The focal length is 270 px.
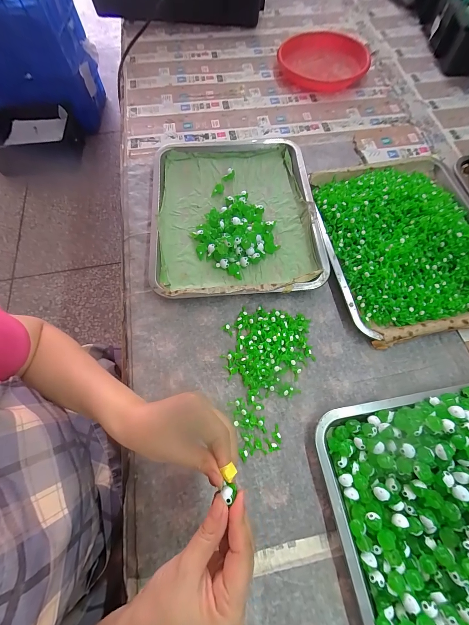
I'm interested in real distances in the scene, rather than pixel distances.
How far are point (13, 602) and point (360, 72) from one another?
86.9cm

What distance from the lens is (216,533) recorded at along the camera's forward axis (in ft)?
0.692

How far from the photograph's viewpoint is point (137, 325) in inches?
15.04

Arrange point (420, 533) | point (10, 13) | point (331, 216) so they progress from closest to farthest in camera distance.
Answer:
point (420, 533)
point (331, 216)
point (10, 13)

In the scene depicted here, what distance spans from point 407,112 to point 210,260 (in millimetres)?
518

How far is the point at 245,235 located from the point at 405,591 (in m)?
0.437

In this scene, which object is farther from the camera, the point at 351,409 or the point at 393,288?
the point at 393,288

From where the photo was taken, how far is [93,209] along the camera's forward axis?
4.599ft

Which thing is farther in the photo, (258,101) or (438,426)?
(258,101)

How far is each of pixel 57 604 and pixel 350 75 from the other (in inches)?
34.41

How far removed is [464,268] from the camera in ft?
1.269

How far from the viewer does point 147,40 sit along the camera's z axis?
2.130ft

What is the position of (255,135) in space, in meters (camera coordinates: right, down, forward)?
(0.041, -0.345, 0.529)

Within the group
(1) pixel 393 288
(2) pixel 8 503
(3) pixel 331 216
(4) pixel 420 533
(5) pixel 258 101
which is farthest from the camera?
(5) pixel 258 101

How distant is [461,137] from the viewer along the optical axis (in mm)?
519

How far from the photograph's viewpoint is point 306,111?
560 mm

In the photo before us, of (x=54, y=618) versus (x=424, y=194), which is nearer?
(x=54, y=618)

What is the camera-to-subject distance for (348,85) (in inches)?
22.21

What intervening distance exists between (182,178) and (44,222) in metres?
1.286

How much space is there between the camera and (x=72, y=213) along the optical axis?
139.6 centimetres

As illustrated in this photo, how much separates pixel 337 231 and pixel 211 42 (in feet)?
1.986

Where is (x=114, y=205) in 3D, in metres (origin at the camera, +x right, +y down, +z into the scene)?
(-0.623, -0.557, 1.409)

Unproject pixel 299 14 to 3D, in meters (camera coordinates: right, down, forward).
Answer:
(0.161, -0.731, 0.667)
